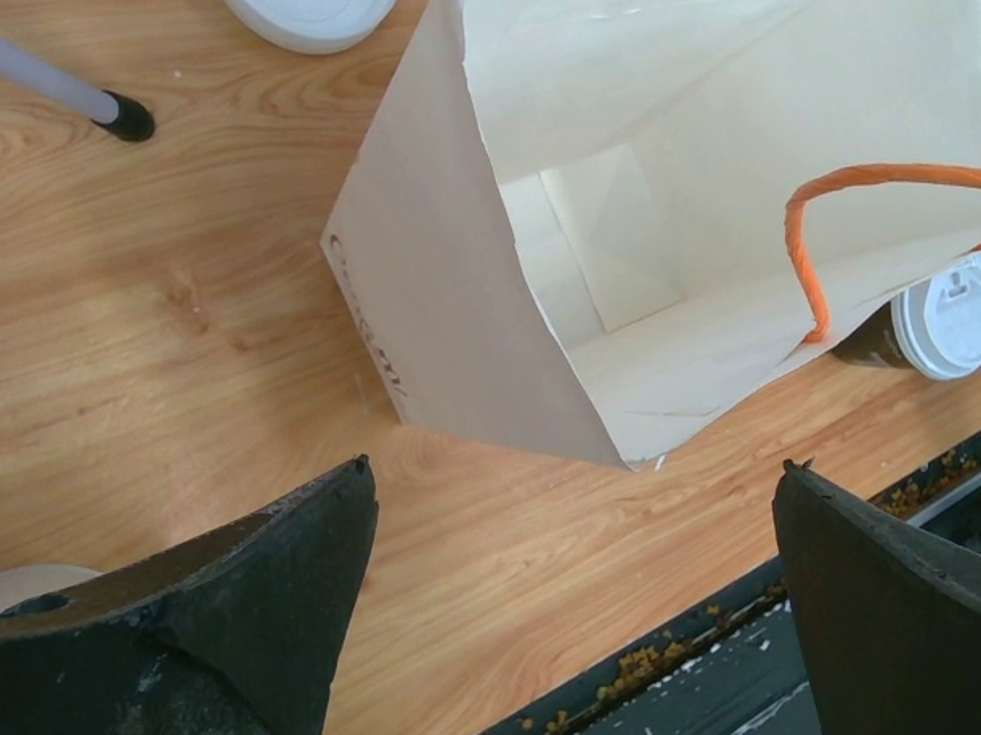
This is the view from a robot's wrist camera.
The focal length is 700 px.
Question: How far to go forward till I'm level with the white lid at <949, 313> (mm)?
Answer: Approximately 230 mm.

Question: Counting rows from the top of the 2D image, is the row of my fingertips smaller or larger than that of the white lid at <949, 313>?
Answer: The row number is larger for the fingertips.

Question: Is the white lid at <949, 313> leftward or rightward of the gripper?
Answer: The white lid at <949, 313>? right.

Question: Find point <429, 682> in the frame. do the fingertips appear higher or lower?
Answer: The fingertips are higher in the frame.

